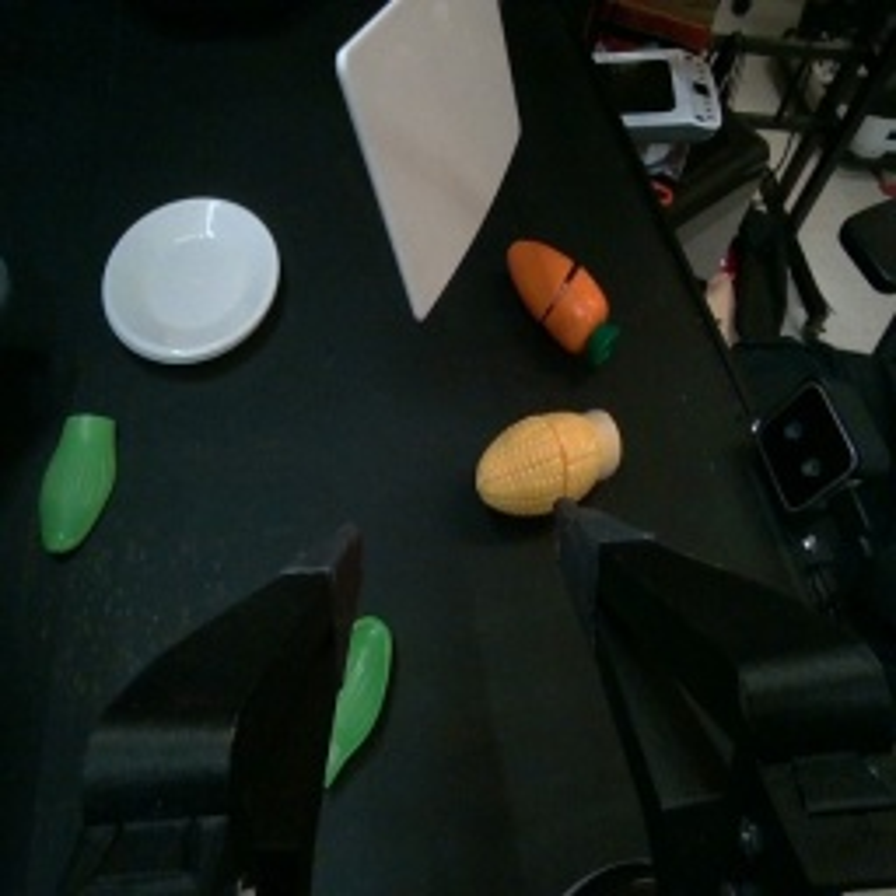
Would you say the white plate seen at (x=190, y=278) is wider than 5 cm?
Yes
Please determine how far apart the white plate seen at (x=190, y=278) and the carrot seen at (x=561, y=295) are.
22.9 cm
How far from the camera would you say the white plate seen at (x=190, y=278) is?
33.9 cm
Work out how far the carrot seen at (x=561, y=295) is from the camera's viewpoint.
33.5 cm
